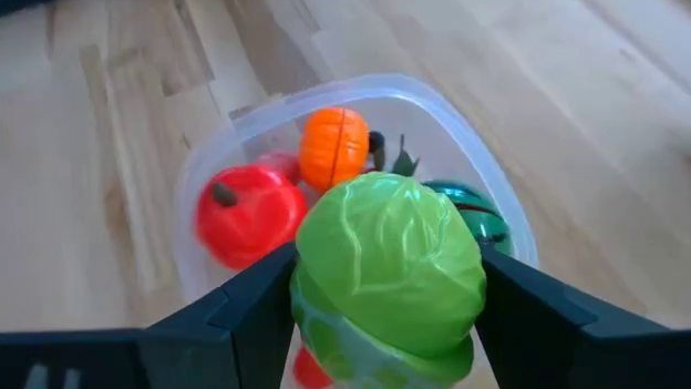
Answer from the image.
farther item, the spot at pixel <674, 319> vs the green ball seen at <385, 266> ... the spot at pixel <674, 319>
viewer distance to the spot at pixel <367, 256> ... 0.08 m
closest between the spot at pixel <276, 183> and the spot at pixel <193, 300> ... the spot at pixel <276, 183>
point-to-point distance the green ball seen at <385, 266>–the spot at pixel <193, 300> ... 0.18 m
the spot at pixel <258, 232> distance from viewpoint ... 0.17 m
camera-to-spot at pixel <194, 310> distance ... 0.07 m
